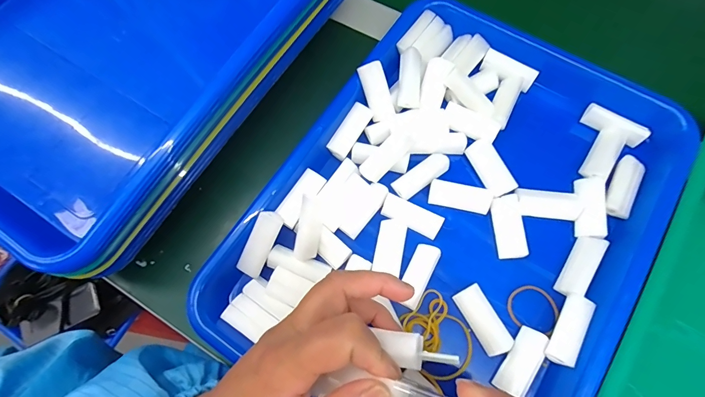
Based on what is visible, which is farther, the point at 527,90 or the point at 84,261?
the point at 527,90

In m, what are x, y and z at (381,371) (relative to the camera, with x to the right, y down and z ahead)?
(0.014, 0.080, 0.167)

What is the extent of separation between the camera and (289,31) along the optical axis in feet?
0.910

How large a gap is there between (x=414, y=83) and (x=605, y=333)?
0.220 m

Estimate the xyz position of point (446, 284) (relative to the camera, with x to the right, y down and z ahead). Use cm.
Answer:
(6.8, 6.3, 26.1)

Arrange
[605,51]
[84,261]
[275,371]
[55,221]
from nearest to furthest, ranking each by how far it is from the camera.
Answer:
[275,371] < [84,261] < [55,221] < [605,51]

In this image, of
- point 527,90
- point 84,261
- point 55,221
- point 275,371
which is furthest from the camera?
point 527,90

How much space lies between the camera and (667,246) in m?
0.241

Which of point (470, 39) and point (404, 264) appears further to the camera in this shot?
point (470, 39)

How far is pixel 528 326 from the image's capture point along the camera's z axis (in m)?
0.249

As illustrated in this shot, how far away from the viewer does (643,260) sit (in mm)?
240

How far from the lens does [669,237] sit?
244 mm

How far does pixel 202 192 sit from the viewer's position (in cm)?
29.9

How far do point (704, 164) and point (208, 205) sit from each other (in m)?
0.382

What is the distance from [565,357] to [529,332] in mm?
24

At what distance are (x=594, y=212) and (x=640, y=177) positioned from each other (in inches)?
1.85

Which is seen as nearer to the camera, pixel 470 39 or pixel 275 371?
pixel 275 371

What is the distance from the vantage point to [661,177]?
0.265 m

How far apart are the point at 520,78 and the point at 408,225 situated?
0.153 meters

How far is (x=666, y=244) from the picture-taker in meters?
0.242

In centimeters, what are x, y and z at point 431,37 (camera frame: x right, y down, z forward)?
(6.9, -14.1, 31.4)

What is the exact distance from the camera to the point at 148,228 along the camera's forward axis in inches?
10.02

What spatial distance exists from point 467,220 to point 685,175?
0.155m
